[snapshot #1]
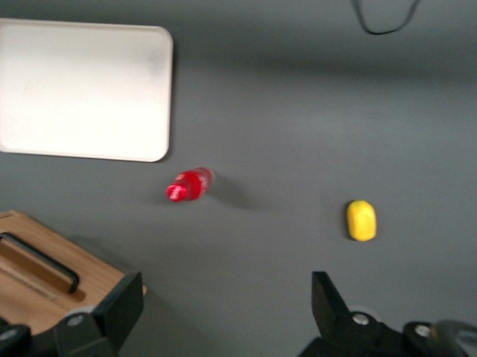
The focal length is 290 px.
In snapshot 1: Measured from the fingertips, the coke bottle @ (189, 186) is 299 mm away.
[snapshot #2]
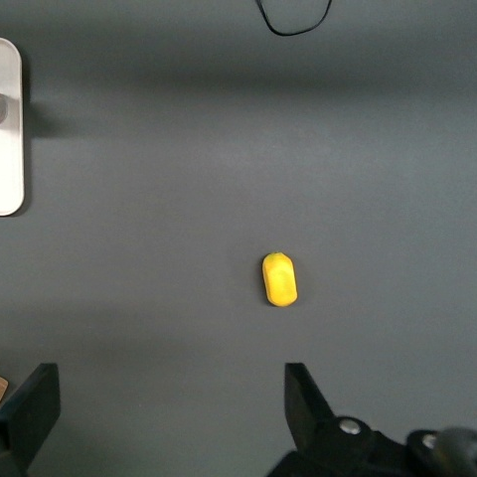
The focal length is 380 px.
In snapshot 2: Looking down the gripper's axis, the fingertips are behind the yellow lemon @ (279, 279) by 396 mm.
